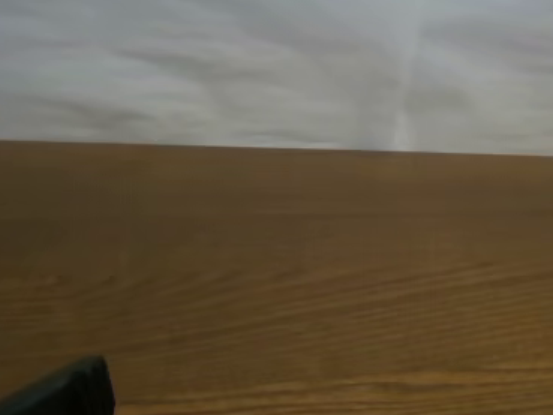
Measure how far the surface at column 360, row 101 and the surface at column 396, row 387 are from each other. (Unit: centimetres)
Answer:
41.0 centimetres
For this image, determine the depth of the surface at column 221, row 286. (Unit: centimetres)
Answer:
39.9 centimetres
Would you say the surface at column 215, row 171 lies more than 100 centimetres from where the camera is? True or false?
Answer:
false
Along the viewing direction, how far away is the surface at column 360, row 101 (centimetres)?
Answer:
63.1 centimetres
